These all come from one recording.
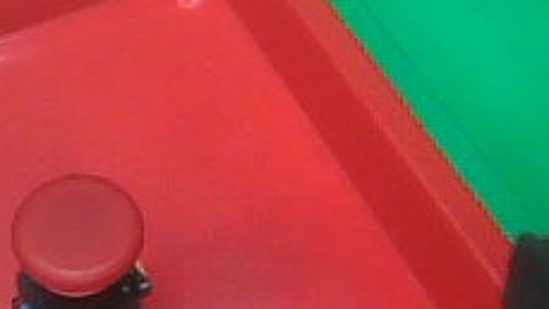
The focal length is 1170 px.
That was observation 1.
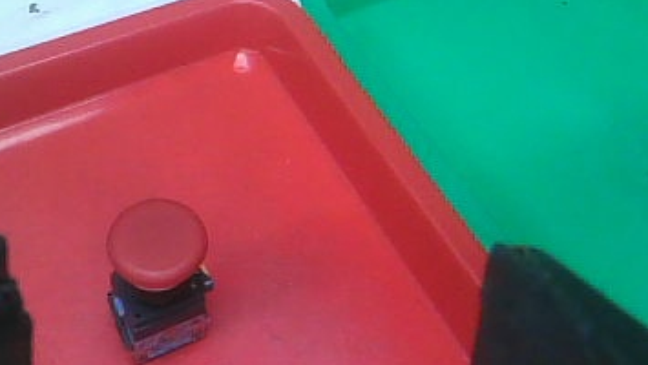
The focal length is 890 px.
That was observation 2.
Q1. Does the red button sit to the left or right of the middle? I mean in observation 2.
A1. Left.

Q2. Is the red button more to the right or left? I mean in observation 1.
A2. Left.

